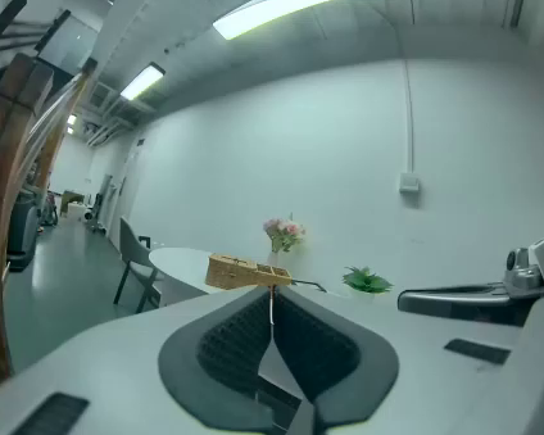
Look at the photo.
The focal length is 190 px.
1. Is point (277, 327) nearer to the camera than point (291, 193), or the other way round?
Point (277, 327)
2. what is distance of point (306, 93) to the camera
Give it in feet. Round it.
About 4 feet
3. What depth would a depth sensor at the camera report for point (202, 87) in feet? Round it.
About 7 feet
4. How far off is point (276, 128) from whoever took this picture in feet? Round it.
About 4 feet
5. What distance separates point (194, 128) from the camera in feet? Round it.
About 7 feet
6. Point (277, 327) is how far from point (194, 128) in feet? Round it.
About 8 feet
